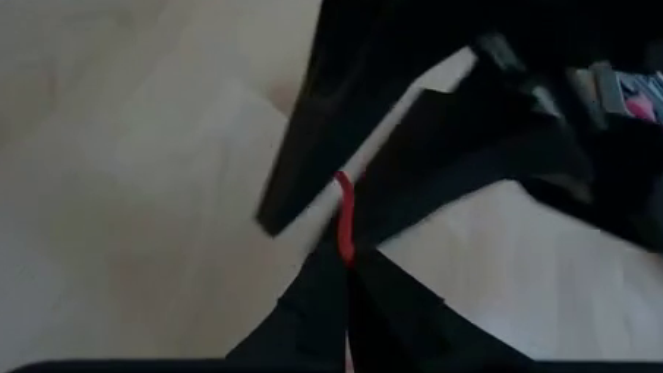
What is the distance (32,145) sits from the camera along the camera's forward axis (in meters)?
0.16

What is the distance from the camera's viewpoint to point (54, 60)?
180 millimetres

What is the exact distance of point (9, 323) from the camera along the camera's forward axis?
137 millimetres

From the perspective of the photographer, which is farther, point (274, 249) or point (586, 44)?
point (274, 249)

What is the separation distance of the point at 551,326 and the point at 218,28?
0.27 metres

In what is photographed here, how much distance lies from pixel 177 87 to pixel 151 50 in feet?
0.07

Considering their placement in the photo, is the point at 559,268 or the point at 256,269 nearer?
the point at 256,269

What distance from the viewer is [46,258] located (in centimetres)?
15.1

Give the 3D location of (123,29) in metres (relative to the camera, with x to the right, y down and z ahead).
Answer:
(-0.093, -0.070, 0.206)

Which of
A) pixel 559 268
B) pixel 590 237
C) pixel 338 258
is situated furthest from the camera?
pixel 590 237

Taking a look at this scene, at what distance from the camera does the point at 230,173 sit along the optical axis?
209 millimetres

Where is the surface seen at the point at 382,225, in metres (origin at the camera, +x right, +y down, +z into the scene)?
(0.014, 0.011, 0.133)

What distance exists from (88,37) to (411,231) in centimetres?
18.7

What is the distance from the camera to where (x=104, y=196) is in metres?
0.17

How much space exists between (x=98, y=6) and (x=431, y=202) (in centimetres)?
17.0

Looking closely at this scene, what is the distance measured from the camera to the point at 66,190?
0.535 ft

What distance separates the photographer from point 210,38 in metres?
0.23
